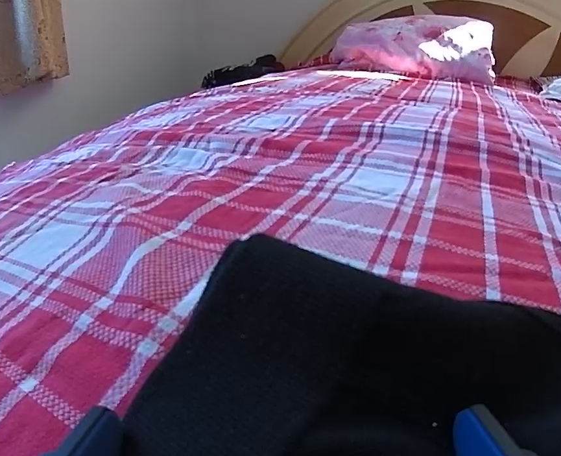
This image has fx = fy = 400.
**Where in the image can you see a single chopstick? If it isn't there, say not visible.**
not visible

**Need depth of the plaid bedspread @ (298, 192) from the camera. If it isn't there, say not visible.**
Around 27.2 centimeters.

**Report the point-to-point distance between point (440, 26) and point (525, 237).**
Around 126.2 centimeters.

